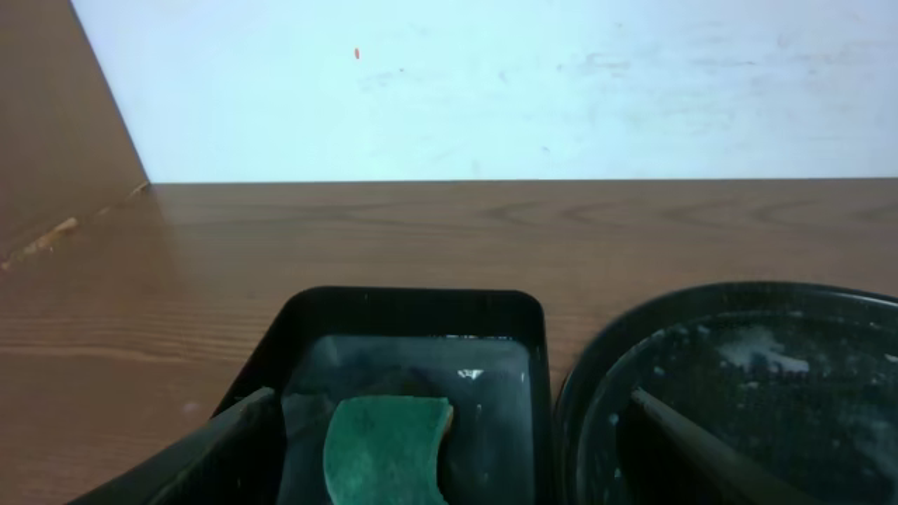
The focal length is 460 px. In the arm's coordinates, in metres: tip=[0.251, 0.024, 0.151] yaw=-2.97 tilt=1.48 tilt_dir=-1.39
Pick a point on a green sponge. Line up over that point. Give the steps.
Green sponge: pixel (387, 428)
Where the gripper would land: below the picture
Gap right in the picture ≈ -0.041 m
Gap up in the picture ≈ 0.101 m
Picture right, in the arm's axes = (cos(yaw), sin(yaw)) = (cos(-2.97), sin(-2.97)) = (-0.985, -0.171)
Picture up, in the arm's axes = (-sin(yaw), cos(yaw)) = (0.171, -0.985)
Move = gap right × picture right + gap up × picture up = -0.041 × (-0.985, -0.171) + 0.101 × (0.171, -0.985) = (0.058, -0.092) m
Goal = tip + move = (0.251, 0.024) + (0.058, -0.092) = (0.309, -0.068) m
Distance to move = √(0.058² + (-0.092)²) = 0.109 m
Lined up before moving (within 0.02 m)? 0.109 ≥ 0.02, so no
